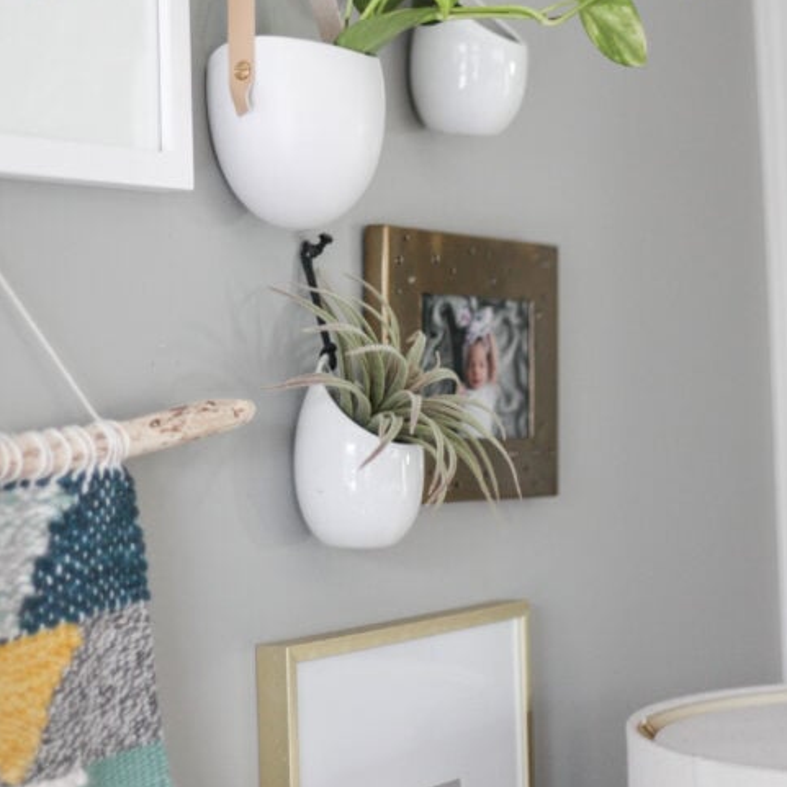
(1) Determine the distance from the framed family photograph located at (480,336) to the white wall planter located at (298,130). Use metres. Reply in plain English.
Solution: approx 0.33 m
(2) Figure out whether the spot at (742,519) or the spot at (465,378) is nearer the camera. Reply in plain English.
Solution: The spot at (465,378) is closest.
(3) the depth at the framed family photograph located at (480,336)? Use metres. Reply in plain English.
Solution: 2.05 m from the camera.
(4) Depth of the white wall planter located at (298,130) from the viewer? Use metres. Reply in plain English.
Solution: Close to 1.79 m.
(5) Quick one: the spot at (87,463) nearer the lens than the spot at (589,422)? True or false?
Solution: true
